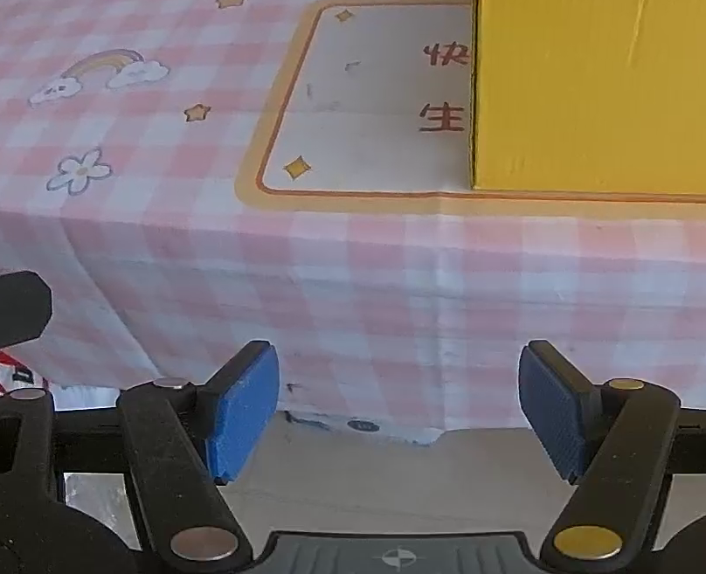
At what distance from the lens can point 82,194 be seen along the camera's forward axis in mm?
329

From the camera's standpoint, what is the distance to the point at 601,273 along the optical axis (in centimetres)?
27.6

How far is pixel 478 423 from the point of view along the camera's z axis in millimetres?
403

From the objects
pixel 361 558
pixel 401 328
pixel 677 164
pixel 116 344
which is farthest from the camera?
pixel 116 344

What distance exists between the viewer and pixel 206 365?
411 mm

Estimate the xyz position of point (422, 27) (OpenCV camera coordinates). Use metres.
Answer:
(0.044, -0.166, 0.395)

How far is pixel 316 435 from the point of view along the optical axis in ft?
3.357

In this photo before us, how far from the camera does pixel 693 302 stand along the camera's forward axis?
0.912 feet

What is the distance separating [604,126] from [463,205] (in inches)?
2.93

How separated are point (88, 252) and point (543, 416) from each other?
0.291 m

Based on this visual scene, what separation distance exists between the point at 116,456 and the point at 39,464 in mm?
16

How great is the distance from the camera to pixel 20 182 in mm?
343

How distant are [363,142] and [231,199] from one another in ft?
0.244

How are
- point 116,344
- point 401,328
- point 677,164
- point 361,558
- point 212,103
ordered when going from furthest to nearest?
point 116,344 > point 212,103 > point 401,328 > point 677,164 > point 361,558

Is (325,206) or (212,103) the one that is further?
(212,103)

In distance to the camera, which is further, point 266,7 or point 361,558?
point 266,7

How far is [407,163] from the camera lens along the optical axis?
1.041ft

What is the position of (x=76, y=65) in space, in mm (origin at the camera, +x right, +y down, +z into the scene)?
(-200, -152, 418)

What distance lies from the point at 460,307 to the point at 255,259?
0.100m

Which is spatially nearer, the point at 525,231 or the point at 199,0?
the point at 525,231

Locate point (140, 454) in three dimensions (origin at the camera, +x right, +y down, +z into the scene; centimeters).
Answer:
(-2.6, 2.1, 7.5)

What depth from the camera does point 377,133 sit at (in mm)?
334

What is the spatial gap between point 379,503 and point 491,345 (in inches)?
26.90
